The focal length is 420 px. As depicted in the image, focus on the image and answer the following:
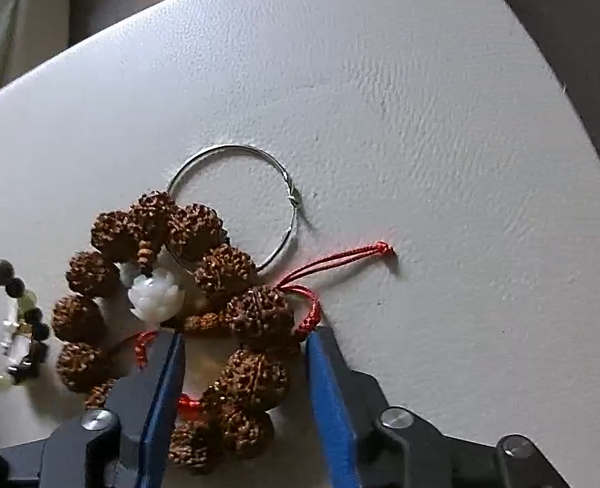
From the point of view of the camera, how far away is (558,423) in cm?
10.5

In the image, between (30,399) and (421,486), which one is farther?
(30,399)

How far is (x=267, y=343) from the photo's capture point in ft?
0.383

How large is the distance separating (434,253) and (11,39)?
660mm

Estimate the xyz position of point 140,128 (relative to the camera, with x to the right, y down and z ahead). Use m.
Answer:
(-0.065, -0.048, 0.158)

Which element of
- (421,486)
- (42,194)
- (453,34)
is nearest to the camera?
(421,486)

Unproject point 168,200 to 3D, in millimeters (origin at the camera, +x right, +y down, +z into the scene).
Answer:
(-43, -14, 133)

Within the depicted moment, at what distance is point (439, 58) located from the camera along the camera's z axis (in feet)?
0.456

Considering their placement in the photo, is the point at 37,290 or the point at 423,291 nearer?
the point at 423,291

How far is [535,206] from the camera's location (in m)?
0.121

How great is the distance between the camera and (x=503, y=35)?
135 millimetres

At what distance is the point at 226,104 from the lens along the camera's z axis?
0.500ft

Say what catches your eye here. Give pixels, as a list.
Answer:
- dark-and-pale bead bracelet (20, 310)
- brown seed bracelet (235, 310)

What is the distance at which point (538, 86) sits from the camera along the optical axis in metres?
0.128

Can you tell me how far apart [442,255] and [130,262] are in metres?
0.103

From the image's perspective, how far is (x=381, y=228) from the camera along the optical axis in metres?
0.131

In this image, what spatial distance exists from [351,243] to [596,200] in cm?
8.8

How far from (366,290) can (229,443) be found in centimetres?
6.1
